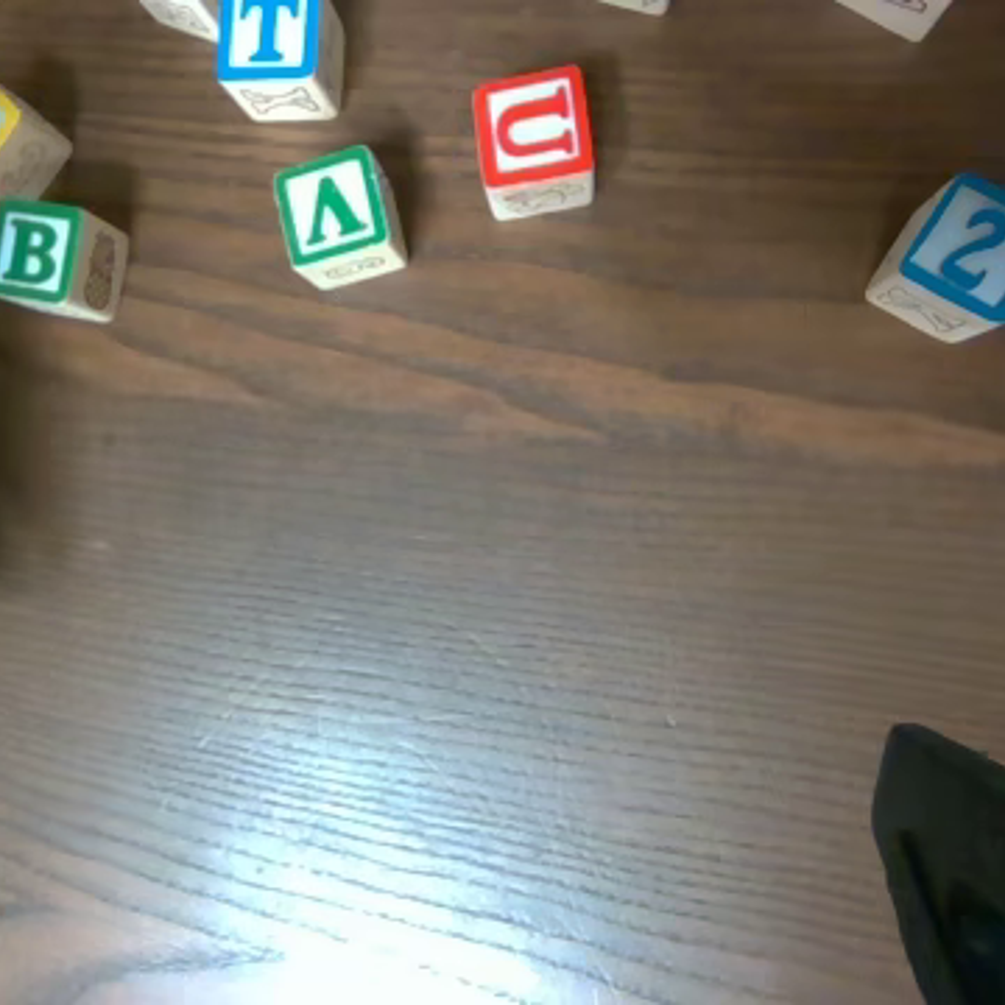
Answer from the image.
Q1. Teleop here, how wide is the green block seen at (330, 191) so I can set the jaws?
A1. 3.1 cm.

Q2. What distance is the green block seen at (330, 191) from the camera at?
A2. 25.7 cm.

